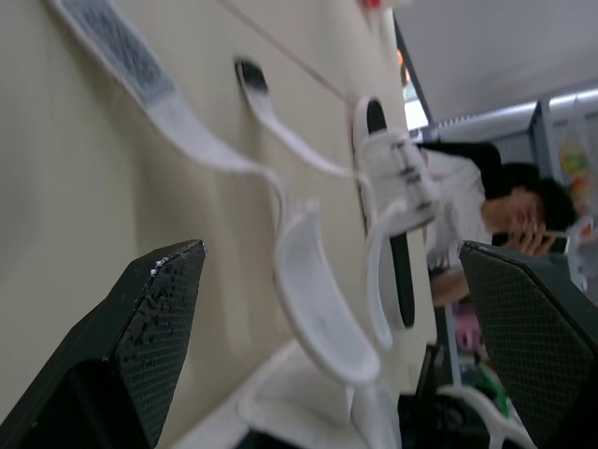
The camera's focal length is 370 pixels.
**Question:** Work out how far the spot at pixel (124, 131) is from the camera's viewpoint. A rough figure will do.
**Answer:** about 5 inches

**Question:** Which one is deeper in the image, the spot at pixel (355, 158) or the spot at pixel (262, 112)?
**Answer:** the spot at pixel (355, 158)

**Question:** Judging by depth only, is the spot at pixel (374, 187) nearer to the viewer than the spot at pixel (121, 217)?
**Answer:** no

**Question:** What distance separates the spot at pixel (490, 412) from the camera? A rough figure will do.
**Answer:** about 10 inches

